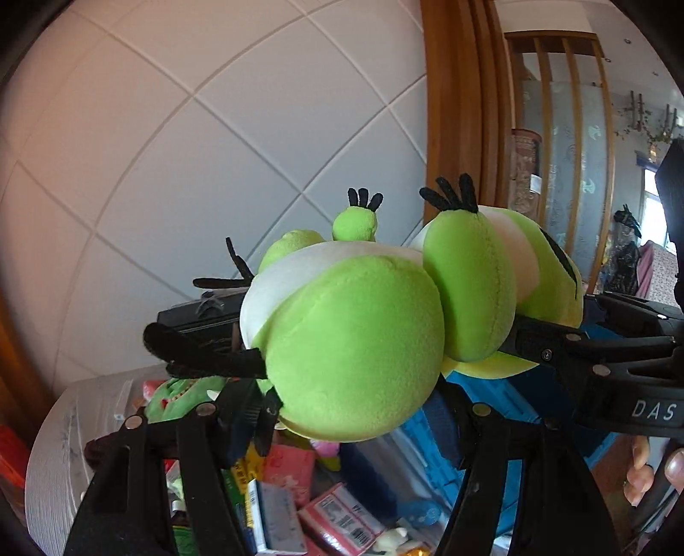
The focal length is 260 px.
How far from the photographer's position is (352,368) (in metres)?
0.08

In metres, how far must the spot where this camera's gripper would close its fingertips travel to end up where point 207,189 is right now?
0.61

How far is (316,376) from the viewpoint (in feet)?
0.26

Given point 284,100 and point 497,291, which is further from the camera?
point 284,100

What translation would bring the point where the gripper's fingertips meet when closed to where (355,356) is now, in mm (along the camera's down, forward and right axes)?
(-15, -54, 5)

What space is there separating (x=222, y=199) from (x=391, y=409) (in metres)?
0.66

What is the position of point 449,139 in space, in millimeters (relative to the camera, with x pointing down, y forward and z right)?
(-503, 727, 366)

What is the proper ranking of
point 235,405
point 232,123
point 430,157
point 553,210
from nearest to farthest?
point 235,405, point 232,123, point 430,157, point 553,210

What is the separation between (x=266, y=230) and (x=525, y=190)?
1.20m

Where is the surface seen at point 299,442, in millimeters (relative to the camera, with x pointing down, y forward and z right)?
(270, 403, -72)

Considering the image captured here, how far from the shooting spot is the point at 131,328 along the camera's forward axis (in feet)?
1.85

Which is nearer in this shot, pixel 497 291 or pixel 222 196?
pixel 497 291

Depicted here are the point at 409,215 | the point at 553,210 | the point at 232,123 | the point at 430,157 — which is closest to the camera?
the point at 232,123

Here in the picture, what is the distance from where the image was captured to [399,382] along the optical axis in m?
0.08

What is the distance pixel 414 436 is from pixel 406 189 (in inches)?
29.99

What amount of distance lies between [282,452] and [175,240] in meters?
0.54

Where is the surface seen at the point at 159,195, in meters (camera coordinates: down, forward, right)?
(-0.227, 0.500, -0.441)

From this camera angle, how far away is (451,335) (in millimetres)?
90

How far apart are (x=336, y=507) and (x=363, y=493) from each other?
0.08m

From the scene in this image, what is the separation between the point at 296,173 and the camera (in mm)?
658

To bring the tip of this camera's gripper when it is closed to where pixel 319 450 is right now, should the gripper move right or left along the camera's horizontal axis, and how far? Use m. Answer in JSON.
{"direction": "left", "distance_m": 0.037}

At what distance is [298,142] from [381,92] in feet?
1.11

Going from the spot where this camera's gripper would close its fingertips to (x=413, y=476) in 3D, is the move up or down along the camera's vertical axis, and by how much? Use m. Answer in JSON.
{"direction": "down", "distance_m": 0.294}

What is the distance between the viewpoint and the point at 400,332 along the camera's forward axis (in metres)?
0.08

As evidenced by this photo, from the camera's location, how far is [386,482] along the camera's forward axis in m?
0.35

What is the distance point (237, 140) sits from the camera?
54.6 cm

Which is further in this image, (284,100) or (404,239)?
(404,239)
